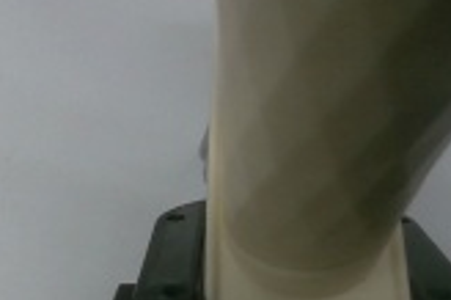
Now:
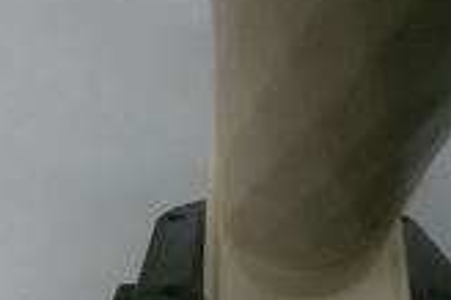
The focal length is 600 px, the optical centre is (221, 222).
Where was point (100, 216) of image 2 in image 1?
[0, 191]
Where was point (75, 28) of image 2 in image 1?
out of view
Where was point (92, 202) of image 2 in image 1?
out of view
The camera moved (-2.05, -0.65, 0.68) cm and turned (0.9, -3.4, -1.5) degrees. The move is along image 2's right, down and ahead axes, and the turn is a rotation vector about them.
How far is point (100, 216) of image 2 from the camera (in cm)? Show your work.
In image 1: (0, 191)
Lens distortion: small
Without the rotation = (0, 191) rotated by (-0.9, 3.4, 1.5) degrees = (41, 196)
Disparity in x = 41 - 100 = -59 px
Pixels from centre = 41 - 221 = -180 px
Depth = (focal length * move right - pixels from centre * move ahead) / disparity = (600 * (-2.05) - (-180) * 0.68) / (-59) = (-1230 - (-122.4)) / (-59) = -1107.6 / (-59) = 18.8 cm
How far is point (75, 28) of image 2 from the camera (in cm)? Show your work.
In image 1: out of view, so can't triangulate
Depth by eye ~ 21.7 cm
